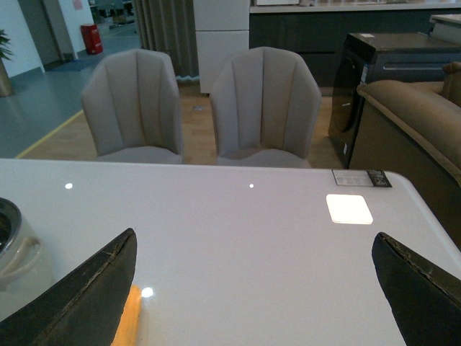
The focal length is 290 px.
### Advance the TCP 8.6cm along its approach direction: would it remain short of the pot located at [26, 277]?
Yes.

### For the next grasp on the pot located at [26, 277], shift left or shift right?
left

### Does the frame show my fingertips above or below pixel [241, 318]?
Above.

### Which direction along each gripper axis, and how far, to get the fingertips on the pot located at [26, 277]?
28.1cm to the left; 23.7cm down; 18.3cm forward.

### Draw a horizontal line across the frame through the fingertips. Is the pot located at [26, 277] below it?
Yes.

